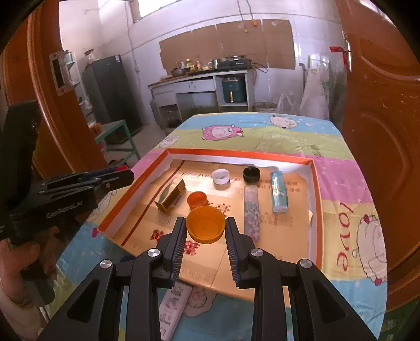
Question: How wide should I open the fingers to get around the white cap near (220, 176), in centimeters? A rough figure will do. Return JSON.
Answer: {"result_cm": 3}

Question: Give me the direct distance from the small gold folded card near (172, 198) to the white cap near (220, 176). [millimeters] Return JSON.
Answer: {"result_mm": 91}

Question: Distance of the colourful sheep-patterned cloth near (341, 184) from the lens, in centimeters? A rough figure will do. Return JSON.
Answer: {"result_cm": 22}

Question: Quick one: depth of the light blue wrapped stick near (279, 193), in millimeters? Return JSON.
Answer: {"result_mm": 218}

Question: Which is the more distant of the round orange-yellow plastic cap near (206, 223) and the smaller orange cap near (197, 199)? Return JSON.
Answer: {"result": "smaller orange cap"}

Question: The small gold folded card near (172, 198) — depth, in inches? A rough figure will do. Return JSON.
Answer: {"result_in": 10}

